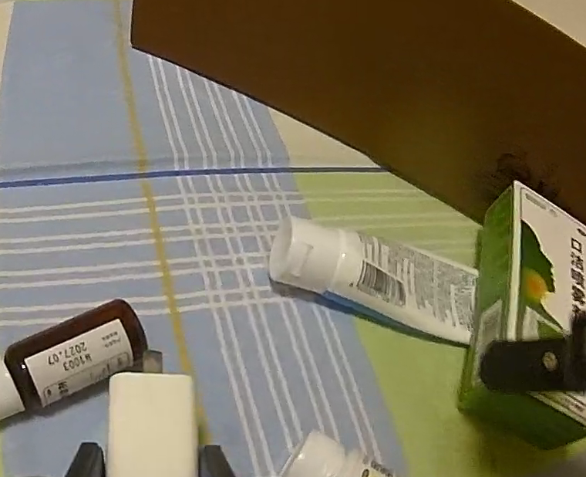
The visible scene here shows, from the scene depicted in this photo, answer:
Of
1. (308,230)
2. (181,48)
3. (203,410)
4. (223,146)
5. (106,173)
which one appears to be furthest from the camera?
(181,48)

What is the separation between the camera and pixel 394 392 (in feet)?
0.74

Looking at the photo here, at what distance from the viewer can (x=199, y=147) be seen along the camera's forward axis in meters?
0.28

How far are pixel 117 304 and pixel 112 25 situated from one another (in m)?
0.22

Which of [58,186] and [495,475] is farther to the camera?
[58,186]

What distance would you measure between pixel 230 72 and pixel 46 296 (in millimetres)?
169

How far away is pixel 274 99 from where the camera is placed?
0.32 metres

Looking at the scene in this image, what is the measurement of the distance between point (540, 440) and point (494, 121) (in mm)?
148

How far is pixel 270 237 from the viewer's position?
0.26 meters

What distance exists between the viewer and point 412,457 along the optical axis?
210 mm

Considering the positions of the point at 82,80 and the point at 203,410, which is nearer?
the point at 203,410

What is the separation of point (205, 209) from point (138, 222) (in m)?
0.03

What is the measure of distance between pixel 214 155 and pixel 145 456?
0.18 meters

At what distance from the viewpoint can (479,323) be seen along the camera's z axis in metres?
0.24

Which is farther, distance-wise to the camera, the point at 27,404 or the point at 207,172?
the point at 207,172

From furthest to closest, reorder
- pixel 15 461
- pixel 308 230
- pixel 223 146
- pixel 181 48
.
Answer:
1. pixel 181 48
2. pixel 223 146
3. pixel 308 230
4. pixel 15 461

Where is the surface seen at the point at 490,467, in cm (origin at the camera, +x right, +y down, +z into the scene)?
(8.7, 9.0, 21.7)

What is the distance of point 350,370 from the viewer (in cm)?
22.8

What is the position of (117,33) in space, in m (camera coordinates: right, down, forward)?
(-0.102, -0.130, 0.332)

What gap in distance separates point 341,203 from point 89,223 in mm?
123

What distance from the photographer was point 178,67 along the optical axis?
1.058 ft

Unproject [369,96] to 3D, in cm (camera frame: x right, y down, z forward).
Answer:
(4.2, -7.3, 29.1)

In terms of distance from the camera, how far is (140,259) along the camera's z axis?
232mm
